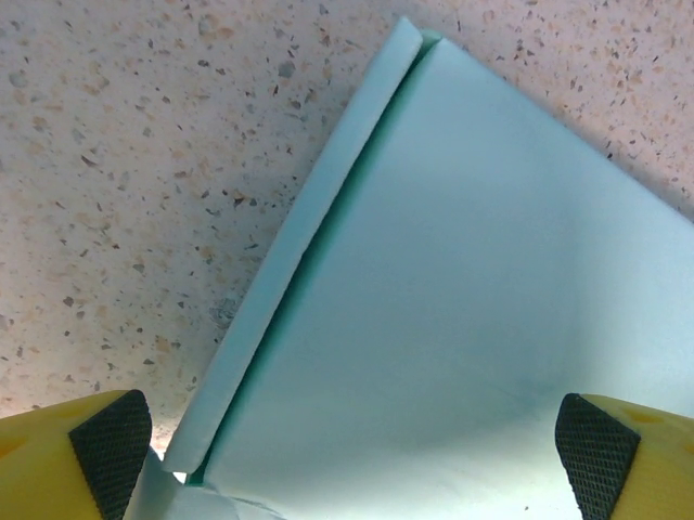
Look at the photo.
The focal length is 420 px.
1. The surface at [428, 258] — depth? [millimeters] Roughly is fine. Spell it out.
Ninety-one millimetres
2. What's the spatial distance between the surface at [125, 64] and the box panel at [455, 272]? [millimeters] Roughly is fine. Spell it out.
One hundred millimetres
3. Guess how far the box panel at [455, 272] is from the lens. [millimeters] Roughly is fine. Spell it out.
Ninety-four millimetres
4. Need depth of the surface at [125, 64] from the camera. [millimeters] Roughly is fine. Spell it out.
One hundred ten millimetres
5. Could you check which is nearer to the camera, the surface at [477, 146] or the surface at [204, 281]?
The surface at [477, 146]
6. If I'm looking through this camera, how far away is the surface at [24, 384]? [millimeters] Roughly is fine. Spell it out.
One hundred eleven millimetres
7. Estimate how far from the lens the surface at [549, 272] is. [millimeters] Roughly is fine. Spell it out.
Ninety-nine millimetres
8. Please compute the straight-line distance between the surface at [428, 258] and the surface at [477, 146]. [millimeters] Roughly is fine. Spell it out.
Twenty-six millimetres
